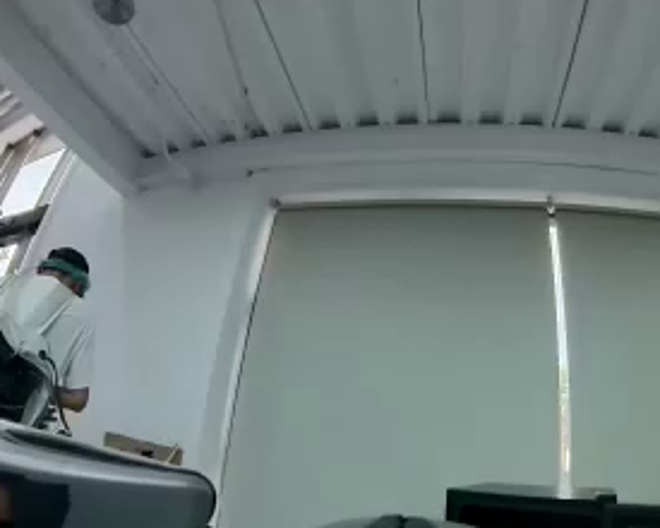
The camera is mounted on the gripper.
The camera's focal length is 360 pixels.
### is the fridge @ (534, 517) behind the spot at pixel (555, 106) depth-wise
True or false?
false

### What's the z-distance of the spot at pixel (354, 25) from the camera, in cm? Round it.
164 cm

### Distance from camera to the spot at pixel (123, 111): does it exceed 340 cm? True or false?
false

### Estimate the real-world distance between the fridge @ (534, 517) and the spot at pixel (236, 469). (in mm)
1549 mm

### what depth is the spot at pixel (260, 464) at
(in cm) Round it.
168 cm

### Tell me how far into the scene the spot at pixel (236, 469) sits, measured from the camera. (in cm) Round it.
171 cm

